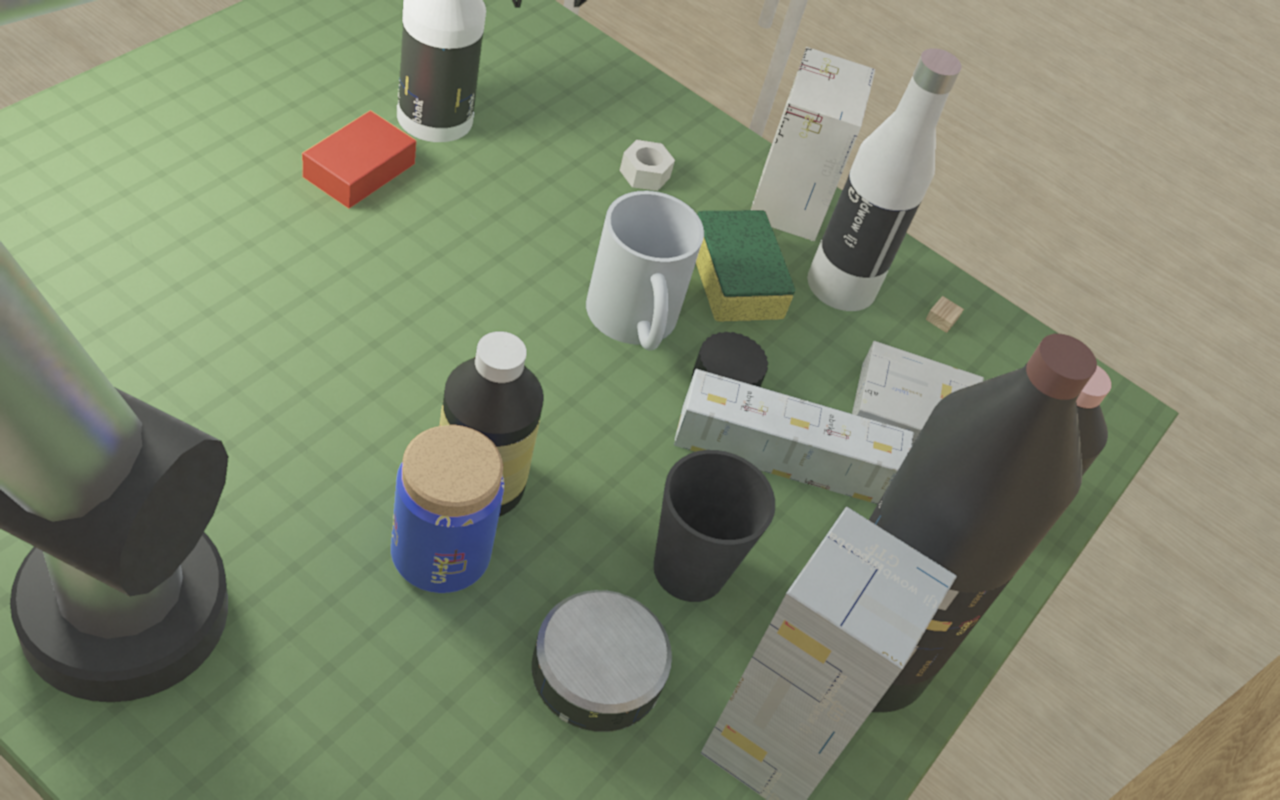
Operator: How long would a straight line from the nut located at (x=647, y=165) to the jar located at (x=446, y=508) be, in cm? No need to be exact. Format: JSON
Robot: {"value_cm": 48}
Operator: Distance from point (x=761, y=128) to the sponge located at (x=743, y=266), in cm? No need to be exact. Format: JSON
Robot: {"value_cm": 148}
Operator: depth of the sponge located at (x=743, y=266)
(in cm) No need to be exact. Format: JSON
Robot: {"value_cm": 106}
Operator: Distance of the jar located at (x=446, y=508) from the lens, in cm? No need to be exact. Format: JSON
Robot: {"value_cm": 79}
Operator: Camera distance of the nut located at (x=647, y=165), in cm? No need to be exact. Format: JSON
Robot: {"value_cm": 117}
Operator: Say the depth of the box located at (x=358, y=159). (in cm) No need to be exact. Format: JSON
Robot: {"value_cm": 106}
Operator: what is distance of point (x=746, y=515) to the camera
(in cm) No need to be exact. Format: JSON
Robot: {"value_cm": 88}
